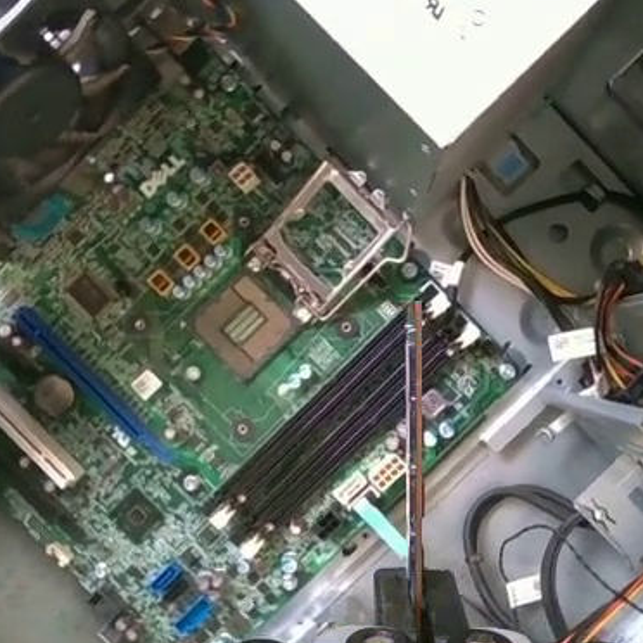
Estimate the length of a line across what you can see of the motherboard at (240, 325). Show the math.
Physical size ≈ 24.8 cm
Opposite edges: (28, 529), (376, 195)
Size in the image = √((376 − 28)² + (529 − 195)²) = 482 px
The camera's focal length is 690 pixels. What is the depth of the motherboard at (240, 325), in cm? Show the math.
Depth = focal length × physical size ÷ size in the image = 690 × 24.8 ÷ 482 = 35.5 cm
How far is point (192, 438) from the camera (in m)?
0.353
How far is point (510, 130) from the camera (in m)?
0.341
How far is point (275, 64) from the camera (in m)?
0.302
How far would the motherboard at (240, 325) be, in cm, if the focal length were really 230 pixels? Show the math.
Depth = focal length × physical size ÷ size in the image = 230 × 24.8 ÷ 482 = 11.8 cm
